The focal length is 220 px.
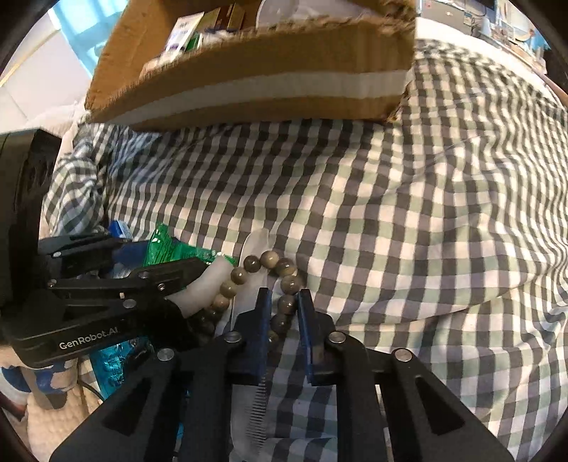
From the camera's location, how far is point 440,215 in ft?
0.364

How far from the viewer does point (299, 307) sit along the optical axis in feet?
0.359

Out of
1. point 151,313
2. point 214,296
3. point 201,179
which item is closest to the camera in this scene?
point 151,313

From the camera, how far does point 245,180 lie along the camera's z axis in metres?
0.173

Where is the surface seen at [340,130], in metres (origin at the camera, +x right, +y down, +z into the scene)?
(0.050, -0.091, 0.166)

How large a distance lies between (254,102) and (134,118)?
4.89 inches

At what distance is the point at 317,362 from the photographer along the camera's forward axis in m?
0.069

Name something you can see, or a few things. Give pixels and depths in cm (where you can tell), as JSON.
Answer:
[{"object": "clear comb", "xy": [249, 409]}, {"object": "green packet", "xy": [170, 250], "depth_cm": 15.9}, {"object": "cloth", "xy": [426, 231], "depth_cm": 11.3}, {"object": "open cardboard box", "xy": [249, 81], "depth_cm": 10.2}]

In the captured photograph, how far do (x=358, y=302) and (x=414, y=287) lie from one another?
0.034 metres

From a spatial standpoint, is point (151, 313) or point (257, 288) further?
point (257, 288)

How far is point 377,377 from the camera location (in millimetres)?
63

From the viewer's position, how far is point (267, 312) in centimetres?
9.9

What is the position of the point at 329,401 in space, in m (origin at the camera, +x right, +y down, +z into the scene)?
(0.027, 0.092, 0.097)

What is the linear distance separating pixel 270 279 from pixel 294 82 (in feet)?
0.398

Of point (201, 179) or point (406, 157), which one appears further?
point (201, 179)

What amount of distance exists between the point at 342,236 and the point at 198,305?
0.100m

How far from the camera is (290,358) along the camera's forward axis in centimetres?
12.0

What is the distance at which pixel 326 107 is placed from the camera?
0.428ft
